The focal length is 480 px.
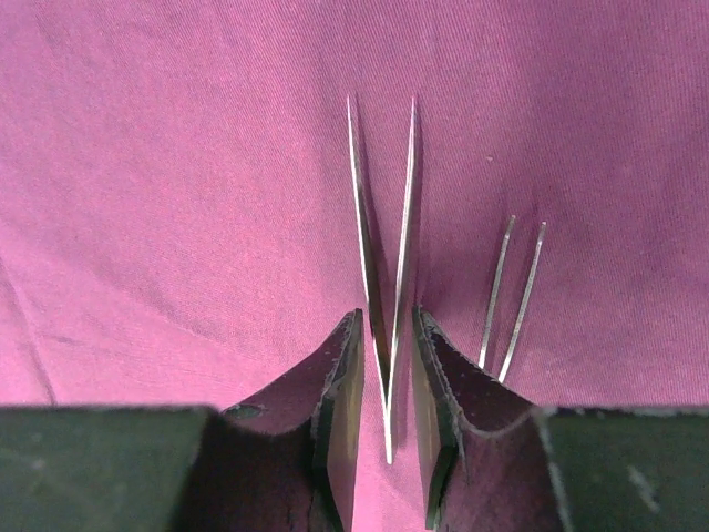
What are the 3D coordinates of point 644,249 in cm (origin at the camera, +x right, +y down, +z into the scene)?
(7.6, -0.4, 11.9)

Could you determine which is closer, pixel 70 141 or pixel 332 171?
pixel 332 171

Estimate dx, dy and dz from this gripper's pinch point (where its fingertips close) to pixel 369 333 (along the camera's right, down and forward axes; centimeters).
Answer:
(-0.5, 0.5, 1.2)

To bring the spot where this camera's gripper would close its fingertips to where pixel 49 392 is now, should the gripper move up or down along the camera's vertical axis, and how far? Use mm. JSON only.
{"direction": "down", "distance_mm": 45}

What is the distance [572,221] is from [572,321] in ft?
0.10

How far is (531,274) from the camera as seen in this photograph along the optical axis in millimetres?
131

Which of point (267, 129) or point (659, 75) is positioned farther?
point (267, 129)

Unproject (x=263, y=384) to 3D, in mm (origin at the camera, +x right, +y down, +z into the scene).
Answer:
(-36, 46, 192)

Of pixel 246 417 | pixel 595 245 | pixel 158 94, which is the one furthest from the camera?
pixel 158 94

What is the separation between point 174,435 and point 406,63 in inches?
4.22

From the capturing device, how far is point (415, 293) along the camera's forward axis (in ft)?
0.49

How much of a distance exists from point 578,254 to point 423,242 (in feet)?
0.14

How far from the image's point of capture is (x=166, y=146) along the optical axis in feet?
0.50

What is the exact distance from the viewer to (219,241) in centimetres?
16.4

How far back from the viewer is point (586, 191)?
11.7 cm

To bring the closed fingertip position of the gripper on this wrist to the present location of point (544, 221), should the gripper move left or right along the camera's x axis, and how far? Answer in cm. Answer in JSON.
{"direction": "right", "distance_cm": 4.1}

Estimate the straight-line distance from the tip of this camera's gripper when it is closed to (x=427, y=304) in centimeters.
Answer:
1.4

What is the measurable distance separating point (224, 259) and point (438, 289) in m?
0.07

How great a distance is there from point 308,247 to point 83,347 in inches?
5.08

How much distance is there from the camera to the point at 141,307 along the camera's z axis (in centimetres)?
19.3

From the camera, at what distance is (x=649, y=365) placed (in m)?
0.13

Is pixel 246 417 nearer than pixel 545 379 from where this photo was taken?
Yes

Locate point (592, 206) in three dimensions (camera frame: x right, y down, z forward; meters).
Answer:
(0.061, -0.015, 0.118)

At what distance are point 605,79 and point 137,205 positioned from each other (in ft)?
0.48

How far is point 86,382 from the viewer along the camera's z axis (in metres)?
0.23

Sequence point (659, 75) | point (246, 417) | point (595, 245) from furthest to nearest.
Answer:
point (595, 245), point (659, 75), point (246, 417)

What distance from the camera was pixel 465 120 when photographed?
0.391 feet
